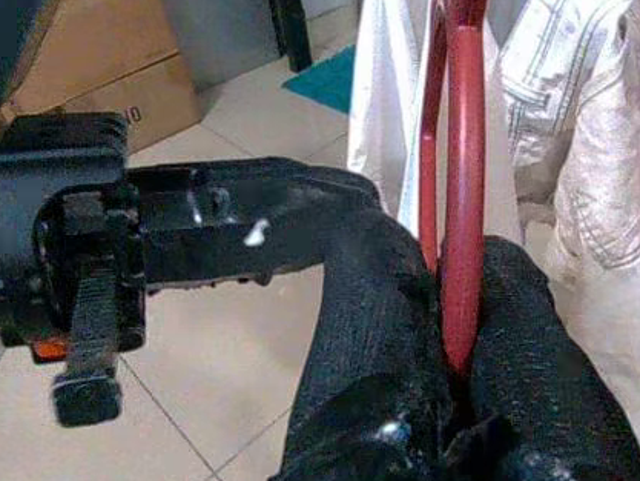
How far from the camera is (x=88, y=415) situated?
0.439 feet

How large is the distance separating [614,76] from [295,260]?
325 mm

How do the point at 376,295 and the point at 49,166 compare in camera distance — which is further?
the point at 49,166

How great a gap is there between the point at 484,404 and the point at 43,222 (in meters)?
0.115

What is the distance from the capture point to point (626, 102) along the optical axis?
39.6 cm

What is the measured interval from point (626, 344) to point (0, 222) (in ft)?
1.454

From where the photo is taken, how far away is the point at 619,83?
394 millimetres

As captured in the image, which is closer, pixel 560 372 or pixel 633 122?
pixel 560 372

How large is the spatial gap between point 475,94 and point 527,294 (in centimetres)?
2.5

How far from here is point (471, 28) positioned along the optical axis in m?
0.074

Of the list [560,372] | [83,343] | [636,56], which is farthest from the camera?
[636,56]

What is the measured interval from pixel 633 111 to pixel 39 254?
388 millimetres

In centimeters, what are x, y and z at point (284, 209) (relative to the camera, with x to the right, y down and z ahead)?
(-0.9, -0.8, 16.4)

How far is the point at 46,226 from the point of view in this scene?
0.146 metres

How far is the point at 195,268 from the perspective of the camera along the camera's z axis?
0.167 metres

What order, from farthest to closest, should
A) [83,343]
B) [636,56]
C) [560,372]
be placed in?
[636,56] → [83,343] → [560,372]

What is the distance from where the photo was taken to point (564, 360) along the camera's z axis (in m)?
0.065

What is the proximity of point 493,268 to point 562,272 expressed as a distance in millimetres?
435

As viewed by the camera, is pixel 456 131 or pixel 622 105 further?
pixel 622 105

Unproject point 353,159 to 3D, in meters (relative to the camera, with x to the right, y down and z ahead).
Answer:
(0.028, -0.068, 0.520)

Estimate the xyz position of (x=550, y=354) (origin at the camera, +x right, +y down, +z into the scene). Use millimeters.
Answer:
(25, 12, 66)

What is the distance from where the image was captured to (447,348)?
69 millimetres

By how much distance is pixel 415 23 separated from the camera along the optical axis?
47.0cm
